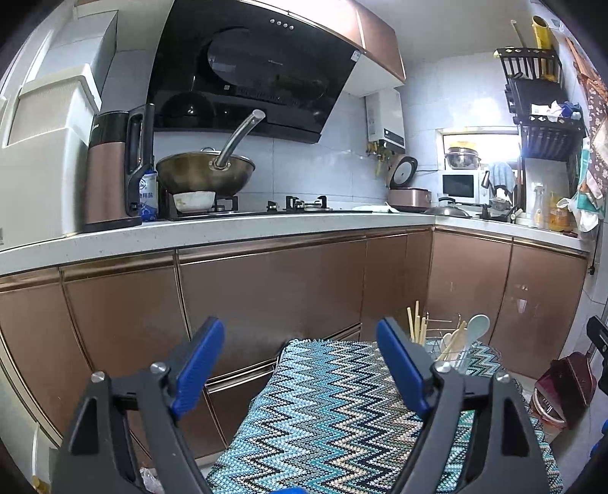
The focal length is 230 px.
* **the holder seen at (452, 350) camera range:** 0.360 meters.
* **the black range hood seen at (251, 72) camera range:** 0.660 meters.
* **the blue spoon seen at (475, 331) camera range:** 0.335 meters.
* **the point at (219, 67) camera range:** 0.563 meters.
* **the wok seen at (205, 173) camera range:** 0.565 meters.
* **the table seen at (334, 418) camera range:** 0.351 meters.
